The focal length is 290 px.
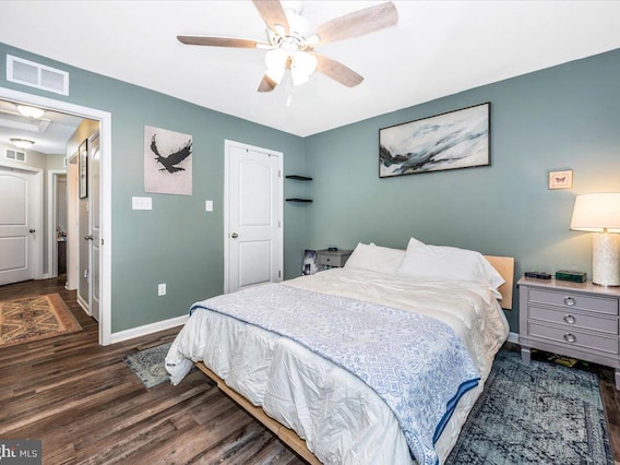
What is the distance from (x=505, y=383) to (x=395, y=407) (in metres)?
1.54

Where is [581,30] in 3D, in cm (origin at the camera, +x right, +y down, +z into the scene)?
(193, -144, 199)

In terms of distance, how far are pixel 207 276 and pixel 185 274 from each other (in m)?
0.28

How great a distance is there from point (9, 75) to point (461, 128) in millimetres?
3973

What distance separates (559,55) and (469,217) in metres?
1.50

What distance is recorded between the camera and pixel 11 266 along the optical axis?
202 inches

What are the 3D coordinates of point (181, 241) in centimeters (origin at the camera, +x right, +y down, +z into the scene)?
(-145, 11, 326)

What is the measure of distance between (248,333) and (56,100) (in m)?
2.59

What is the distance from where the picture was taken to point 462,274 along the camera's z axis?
2533 mm

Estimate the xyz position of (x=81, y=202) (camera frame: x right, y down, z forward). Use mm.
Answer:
(-3116, -409, 3969)

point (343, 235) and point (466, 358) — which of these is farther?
point (343, 235)

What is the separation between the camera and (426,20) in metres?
1.89

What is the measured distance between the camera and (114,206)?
278 centimetres

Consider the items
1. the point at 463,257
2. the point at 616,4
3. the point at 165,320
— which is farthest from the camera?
the point at 165,320

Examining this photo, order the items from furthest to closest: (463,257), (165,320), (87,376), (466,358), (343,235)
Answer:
(343,235) → (165,320) → (463,257) → (87,376) → (466,358)

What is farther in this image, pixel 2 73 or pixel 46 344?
pixel 46 344

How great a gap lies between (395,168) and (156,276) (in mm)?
2986

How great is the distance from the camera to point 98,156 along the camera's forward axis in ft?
10.1

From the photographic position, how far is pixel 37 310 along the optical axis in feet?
12.2

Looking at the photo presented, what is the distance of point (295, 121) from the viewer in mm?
3886

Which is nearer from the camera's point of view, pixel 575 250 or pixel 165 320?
pixel 575 250

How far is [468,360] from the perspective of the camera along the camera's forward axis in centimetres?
148

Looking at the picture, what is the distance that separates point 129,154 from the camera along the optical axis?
9.39 ft
